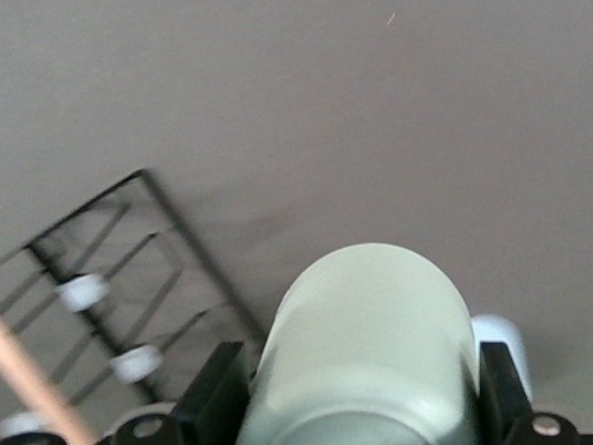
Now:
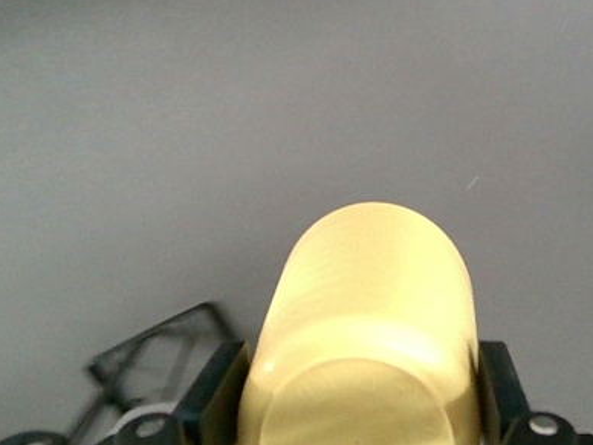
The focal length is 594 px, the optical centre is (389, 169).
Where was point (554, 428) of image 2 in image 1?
on the gripper
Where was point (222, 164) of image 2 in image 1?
[137, 18]
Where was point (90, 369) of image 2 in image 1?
[28, 247]
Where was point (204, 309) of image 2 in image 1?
[138, 178]
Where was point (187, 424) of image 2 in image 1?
on the gripper
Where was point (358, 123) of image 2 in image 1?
out of view
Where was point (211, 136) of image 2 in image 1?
out of view
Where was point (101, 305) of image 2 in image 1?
[32, 180]
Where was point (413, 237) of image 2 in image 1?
moved
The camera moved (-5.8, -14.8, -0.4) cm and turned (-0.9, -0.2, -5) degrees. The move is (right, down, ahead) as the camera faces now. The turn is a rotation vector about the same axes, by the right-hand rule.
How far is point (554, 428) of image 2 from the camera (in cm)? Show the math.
Match in image 1: it moves with the camera, so can't triangulate
Estimated depth ~ 11.2 cm
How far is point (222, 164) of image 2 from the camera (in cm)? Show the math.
Match in image 1: (137, 18)
Lens distortion: small
With the camera's turn undone = (137, 18) rotated by (0.9, 0.2, 5) degrees = (153, -13)
Shift in y = -13 - 164 = -177 px
Pixels from centre = -13 - 169 = -182 px
Depth = (focal length * move down - pixels from centre * move ahead) / shift = (594 * (-14.8) - (-182) * (-0.4)) / (-177) = (-8791.2 - 72.8) / (-177) = -8864 / (-177) = 50.1 cm
